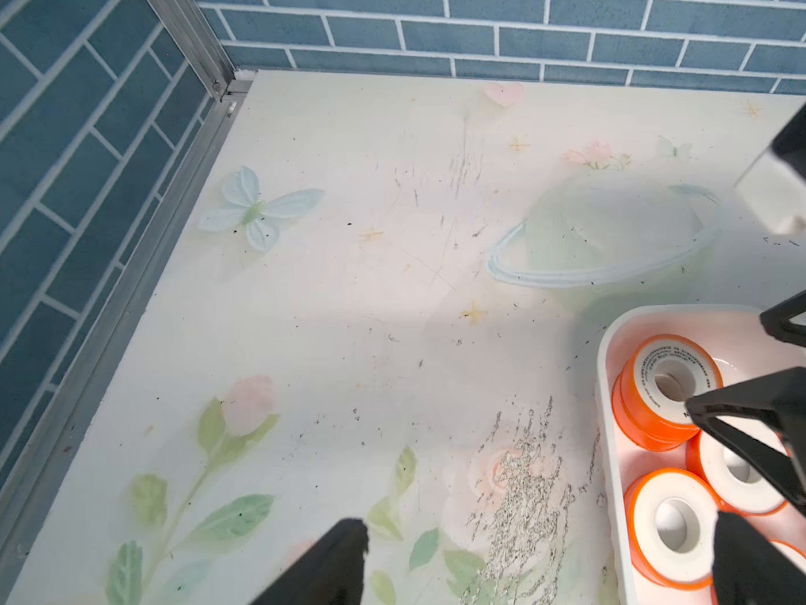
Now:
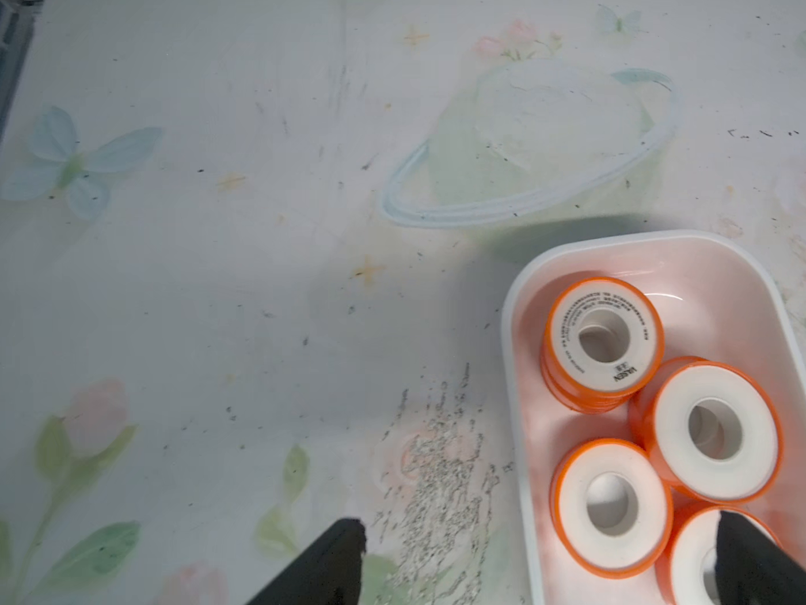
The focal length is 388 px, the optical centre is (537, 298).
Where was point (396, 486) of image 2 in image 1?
[488, 492]
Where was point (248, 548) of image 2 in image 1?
hidden
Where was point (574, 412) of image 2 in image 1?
[640, 448]
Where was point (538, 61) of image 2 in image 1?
[612, 171]
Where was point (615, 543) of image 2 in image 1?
[681, 559]
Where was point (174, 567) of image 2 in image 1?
[297, 540]
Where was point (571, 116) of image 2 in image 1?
[637, 213]
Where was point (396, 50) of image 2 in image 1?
[504, 153]
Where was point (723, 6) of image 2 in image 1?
[755, 145]
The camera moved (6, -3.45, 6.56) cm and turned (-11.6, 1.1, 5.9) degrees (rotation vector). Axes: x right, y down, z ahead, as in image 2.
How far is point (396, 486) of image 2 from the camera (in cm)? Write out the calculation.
Same point in image 1: (488, 492)
Lens distortion: small, but non-square pixels can throw off triangulation
Estimated depth ≈ 25.4 cm
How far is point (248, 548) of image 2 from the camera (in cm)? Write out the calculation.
Same point in image 1: hidden, so can't triangulate
Estimated depth ≈ 24.0 cm
